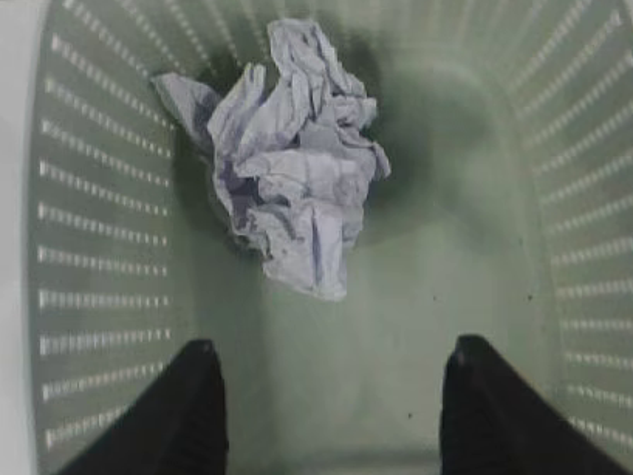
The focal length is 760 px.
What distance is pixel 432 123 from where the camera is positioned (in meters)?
0.267

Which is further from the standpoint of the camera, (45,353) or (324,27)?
(324,27)

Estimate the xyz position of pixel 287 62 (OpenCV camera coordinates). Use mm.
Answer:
(-9, -54, 233)

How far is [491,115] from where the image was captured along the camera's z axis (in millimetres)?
262

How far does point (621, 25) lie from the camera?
19.3 cm

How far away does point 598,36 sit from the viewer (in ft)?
0.669

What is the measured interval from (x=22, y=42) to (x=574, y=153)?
0.692 ft

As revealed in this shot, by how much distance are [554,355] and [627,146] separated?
0.081m

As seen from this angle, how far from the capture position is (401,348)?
261 millimetres

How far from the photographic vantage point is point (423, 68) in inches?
10.46

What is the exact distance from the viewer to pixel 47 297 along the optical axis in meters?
0.200

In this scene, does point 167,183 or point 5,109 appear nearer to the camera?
point 167,183

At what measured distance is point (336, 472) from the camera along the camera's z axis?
260 mm

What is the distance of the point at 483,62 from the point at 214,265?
0.117 m

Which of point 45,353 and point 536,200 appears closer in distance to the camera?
point 45,353

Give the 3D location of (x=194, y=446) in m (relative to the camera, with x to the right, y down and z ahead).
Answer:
(-0.015, 0.026, 0.096)

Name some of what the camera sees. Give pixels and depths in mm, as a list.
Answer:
- paper (290, 177): 212 mm

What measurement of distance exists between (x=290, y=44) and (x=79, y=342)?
108 millimetres
